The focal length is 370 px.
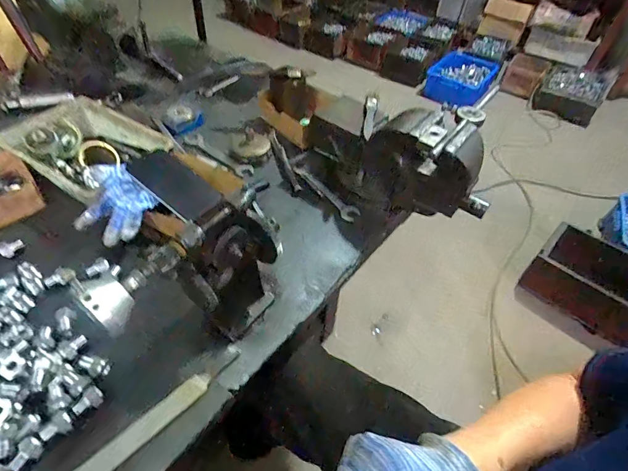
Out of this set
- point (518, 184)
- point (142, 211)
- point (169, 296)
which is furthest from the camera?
point (518, 184)

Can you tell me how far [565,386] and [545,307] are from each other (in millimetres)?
1070

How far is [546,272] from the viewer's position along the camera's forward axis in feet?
4.064

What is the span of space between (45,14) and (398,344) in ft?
4.221

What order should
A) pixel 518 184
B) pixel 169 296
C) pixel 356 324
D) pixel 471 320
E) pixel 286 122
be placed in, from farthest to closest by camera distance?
pixel 518 184 → pixel 471 320 → pixel 356 324 → pixel 286 122 → pixel 169 296

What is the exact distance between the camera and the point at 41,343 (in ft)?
1.448

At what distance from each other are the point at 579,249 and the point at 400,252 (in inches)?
24.00

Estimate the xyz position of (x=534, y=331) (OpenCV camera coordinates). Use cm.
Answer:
(75.7, 32.9, 127.6)

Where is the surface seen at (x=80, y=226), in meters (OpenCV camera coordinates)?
(-0.341, -0.013, 0.542)

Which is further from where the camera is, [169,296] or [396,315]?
[396,315]

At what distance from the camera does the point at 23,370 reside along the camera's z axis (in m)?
0.400

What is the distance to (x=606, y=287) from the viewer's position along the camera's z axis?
1.229m

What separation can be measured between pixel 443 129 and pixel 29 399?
0.626 metres

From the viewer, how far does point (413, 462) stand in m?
0.245

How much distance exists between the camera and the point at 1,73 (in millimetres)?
1479

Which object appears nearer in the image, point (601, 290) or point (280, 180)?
point (280, 180)

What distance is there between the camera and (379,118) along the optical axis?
0.643 m

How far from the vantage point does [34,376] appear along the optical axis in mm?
397

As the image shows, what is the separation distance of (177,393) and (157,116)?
592mm

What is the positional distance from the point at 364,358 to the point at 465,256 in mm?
523

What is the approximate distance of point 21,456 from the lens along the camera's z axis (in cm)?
36.0

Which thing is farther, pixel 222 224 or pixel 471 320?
pixel 471 320

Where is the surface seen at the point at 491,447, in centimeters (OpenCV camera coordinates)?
(14.6, 17.4, 30.5)
